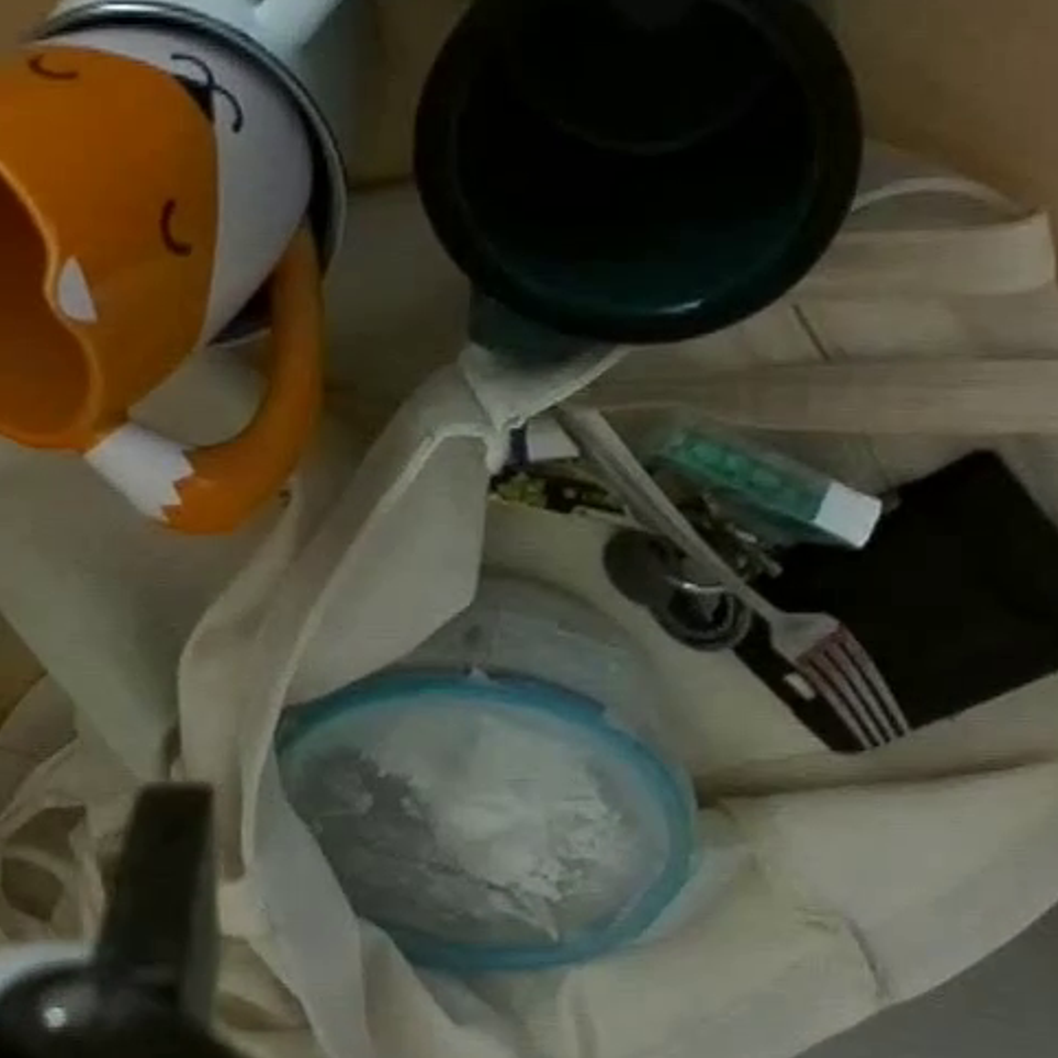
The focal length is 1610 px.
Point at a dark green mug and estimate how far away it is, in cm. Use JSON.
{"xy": [637, 106], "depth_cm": 44.5}
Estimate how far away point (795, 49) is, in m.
0.35
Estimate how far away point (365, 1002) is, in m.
0.59
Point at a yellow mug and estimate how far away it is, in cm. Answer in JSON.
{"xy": [80, 183], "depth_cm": 33.9}
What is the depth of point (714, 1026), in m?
0.61
